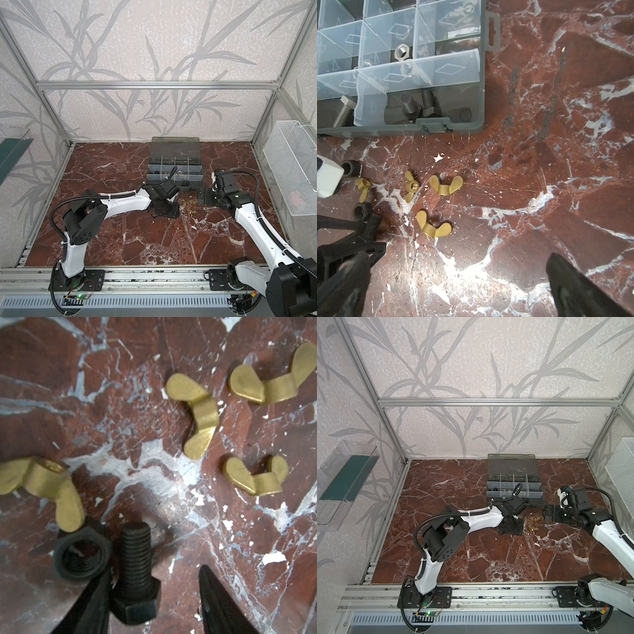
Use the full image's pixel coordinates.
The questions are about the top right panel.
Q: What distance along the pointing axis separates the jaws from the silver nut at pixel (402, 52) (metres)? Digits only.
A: 0.243
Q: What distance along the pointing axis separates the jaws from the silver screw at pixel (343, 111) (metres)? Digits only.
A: 0.208
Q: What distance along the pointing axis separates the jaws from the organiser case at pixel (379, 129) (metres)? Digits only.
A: 0.146
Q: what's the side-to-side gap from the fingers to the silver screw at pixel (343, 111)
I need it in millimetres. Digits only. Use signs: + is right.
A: -164
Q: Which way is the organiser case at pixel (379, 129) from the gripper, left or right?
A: left
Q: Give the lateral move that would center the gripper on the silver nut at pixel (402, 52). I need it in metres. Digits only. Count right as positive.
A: -0.076
